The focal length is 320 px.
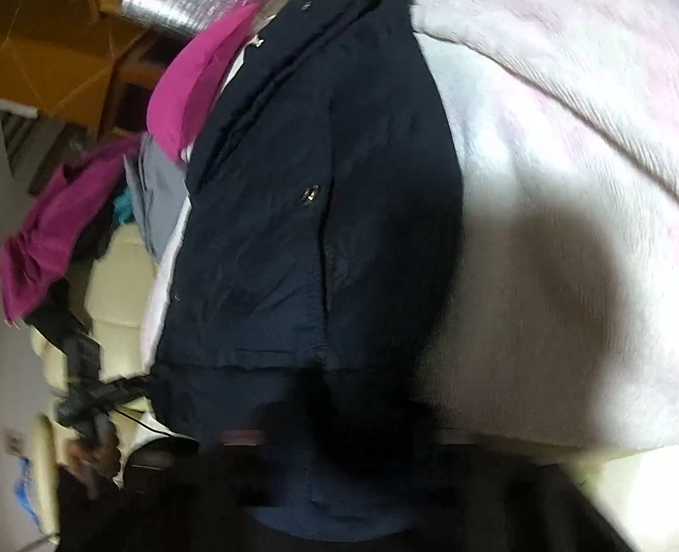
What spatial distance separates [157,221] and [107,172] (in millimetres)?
269

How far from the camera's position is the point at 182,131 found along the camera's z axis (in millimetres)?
567

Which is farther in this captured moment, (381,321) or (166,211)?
(166,211)

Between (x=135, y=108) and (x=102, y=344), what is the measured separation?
0.83m

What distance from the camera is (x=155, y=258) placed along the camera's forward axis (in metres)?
0.76

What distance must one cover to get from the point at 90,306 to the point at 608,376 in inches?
39.68

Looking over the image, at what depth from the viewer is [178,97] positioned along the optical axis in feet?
1.72

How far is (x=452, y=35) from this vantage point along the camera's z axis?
11.3 centimetres

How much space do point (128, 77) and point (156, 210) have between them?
54.1 cm

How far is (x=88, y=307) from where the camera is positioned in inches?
27.05

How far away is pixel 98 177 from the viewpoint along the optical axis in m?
0.70

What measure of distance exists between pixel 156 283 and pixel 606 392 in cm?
88.9

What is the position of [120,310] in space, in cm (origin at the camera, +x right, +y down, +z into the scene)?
(-60.0, 8.6, 70.6)

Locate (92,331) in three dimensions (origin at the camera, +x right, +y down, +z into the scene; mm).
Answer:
(-684, 141, 664)

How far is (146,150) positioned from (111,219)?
231mm

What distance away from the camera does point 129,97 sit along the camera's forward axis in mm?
799

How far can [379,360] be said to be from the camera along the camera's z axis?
0.393ft

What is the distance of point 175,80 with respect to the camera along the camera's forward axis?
0.52 meters

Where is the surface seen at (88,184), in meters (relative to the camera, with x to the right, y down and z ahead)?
(-0.744, -0.285, 0.687)
